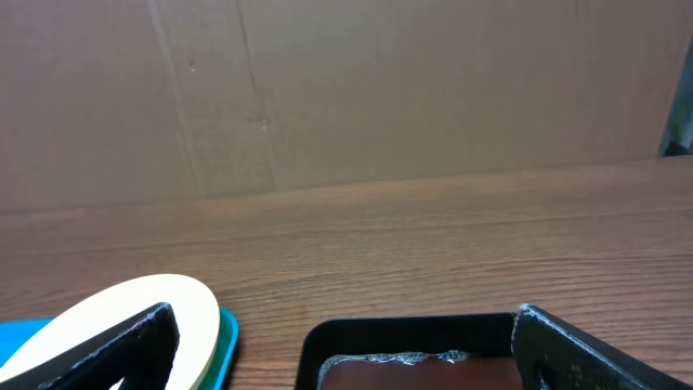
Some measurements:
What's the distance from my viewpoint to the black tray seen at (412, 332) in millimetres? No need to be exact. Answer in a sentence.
It's about 276 mm away.
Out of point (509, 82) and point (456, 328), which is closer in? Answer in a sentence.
Point (456, 328) is the nearer one.
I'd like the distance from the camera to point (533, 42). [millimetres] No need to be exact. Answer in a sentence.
I'd estimate 545 mm.
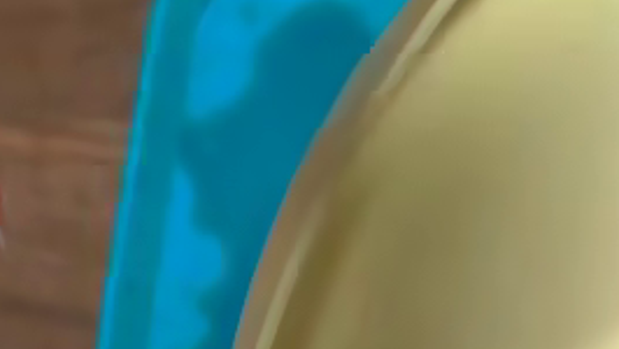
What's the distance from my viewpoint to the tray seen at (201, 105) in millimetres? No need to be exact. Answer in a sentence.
It's about 279 mm away.
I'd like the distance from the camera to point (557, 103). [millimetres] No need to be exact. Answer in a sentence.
I'd estimate 105 mm.
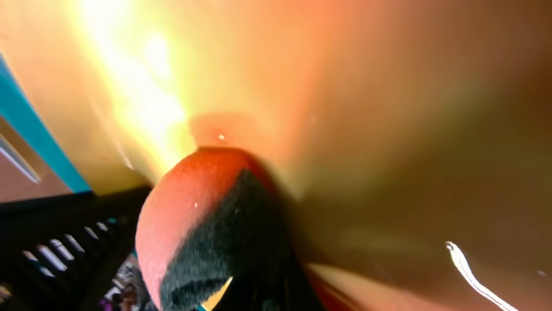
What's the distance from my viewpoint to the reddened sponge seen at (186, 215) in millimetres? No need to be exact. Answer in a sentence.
It's about 87 mm away.
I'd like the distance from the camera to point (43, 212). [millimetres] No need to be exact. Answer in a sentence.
I'd estimate 105 mm.
